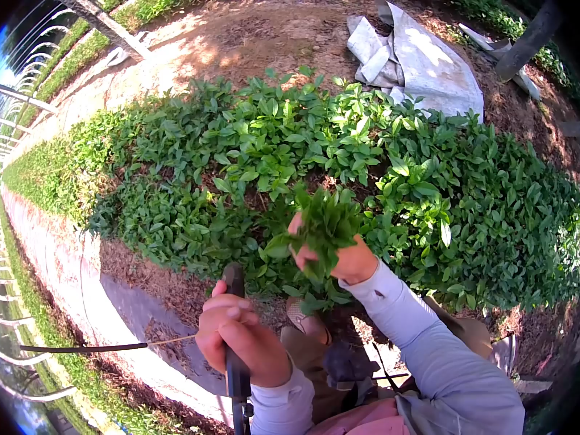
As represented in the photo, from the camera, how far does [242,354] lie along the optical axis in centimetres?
15.5

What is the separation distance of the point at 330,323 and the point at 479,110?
3.481 ft

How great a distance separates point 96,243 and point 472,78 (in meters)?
2.212

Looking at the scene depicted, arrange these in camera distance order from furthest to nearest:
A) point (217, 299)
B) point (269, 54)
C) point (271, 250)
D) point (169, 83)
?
point (169, 83)
point (269, 54)
point (271, 250)
point (217, 299)

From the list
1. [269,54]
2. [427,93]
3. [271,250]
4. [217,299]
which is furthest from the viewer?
[269,54]

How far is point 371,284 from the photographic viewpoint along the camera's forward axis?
0.918ft

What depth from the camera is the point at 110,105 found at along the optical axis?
3.259ft

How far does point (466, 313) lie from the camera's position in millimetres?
668

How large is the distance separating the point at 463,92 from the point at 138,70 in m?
1.766

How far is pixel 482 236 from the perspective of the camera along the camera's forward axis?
18.31 inches

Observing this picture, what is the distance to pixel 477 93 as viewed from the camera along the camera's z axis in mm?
573

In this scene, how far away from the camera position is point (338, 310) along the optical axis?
2.455ft

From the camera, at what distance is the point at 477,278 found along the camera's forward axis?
0.499 meters

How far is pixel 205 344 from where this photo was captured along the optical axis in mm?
153

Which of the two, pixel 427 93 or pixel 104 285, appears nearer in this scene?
pixel 427 93

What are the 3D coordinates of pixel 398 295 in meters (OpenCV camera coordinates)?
(0.160, 0.114, 0.285)

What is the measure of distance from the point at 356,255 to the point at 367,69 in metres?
0.734

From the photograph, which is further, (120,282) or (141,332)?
(120,282)

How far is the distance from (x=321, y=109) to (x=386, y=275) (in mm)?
455

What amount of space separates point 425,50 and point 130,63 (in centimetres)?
178.1

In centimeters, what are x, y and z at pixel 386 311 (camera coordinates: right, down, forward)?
(14.7, 14.2, 29.4)

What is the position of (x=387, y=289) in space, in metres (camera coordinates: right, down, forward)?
(0.136, 0.100, 0.278)

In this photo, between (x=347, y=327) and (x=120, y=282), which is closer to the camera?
(x=347, y=327)
